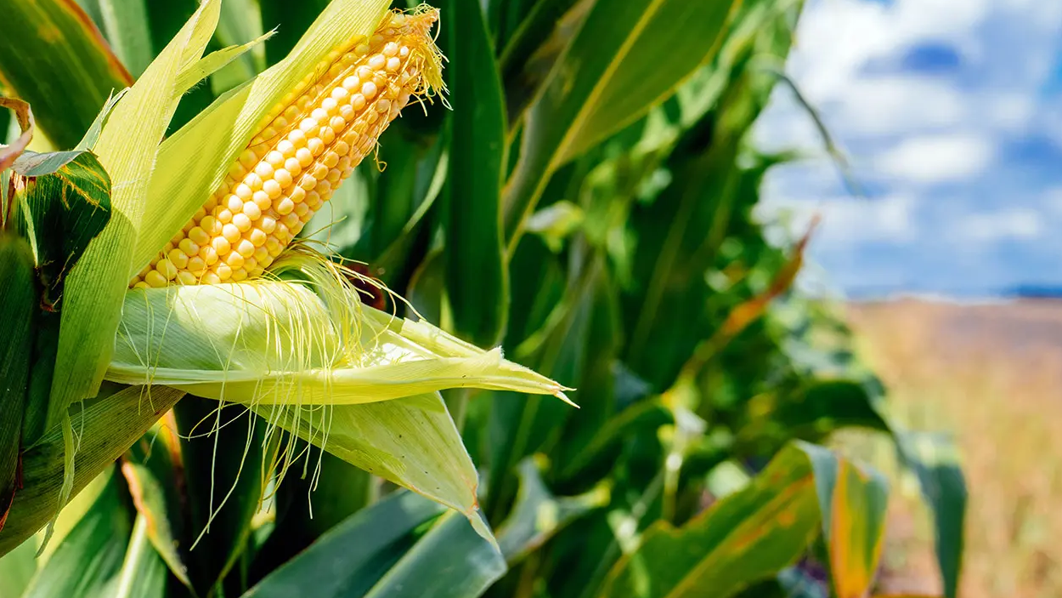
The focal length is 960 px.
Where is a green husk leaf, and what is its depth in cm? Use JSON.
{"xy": [128, 208], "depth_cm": 35.0}
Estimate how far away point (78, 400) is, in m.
0.355
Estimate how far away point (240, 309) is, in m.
0.376
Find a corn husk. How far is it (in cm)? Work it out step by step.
Location: (298, 346)
Edge pixels: (119, 329), (560, 387)
Apparent size = sqrt((560 - 119)^2 + (387 - 329)^2) = 445 px
Actual size: about 17.3 cm
Distance from the camera = focal length * actual size / apparent size = 960 * 17.3 / 445 = 37.3 cm
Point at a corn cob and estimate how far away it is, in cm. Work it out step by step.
Location: (302, 155)
Edge pixels: (166, 286), (436, 11)
Apparent size = sqrt((436 - 166)^2 + (286 - 11)^2) = 385 px
Actual size: about 15.6 cm
Distance from the camera = focal length * actual size / apparent size = 960 * 15.6 / 385 = 38.9 cm
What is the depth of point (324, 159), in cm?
38.7
